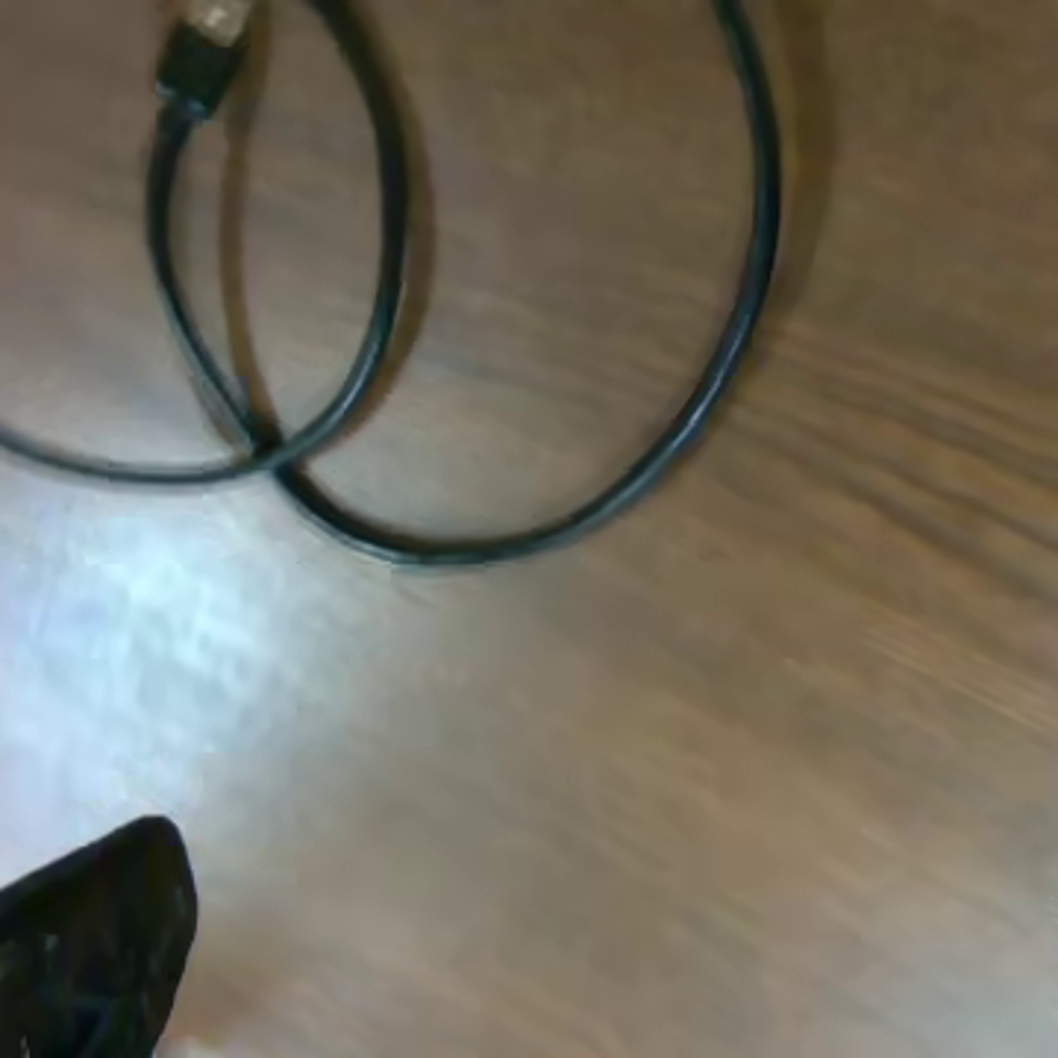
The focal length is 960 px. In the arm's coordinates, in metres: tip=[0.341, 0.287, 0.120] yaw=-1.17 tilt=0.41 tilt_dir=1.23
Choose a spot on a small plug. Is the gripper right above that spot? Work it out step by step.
Small plug: at (207, 45)
Where the gripper would land: (841, 601)
Gap right in the image ≈ -0.157 m
Gap up in the image ≈ 0.129 m
Image right, in the arm's axes = (cos(yaw), sin(yaw)) = (cos(-1.17), sin(-1.17)) = (0.390, -0.921)
Image up, in the arm's axes = (-sin(yaw), cos(yaw)) = (0.921, 0.390)
Move = gap right × image right + gap up × image up = -0.157 × (0.390, -0.921) + 0.129 × (0.921, 0.390) = (0.058, 0.195) m
New position = tip + move = (0.341, 0.287) + (0.058, 0.195) = (0.399, 0.482) m
Length of the move = √(0.058² + 0.195²) = 0.203 m
Lined up (within 0.02 m)? 0.203 ≥ 0.02, so no
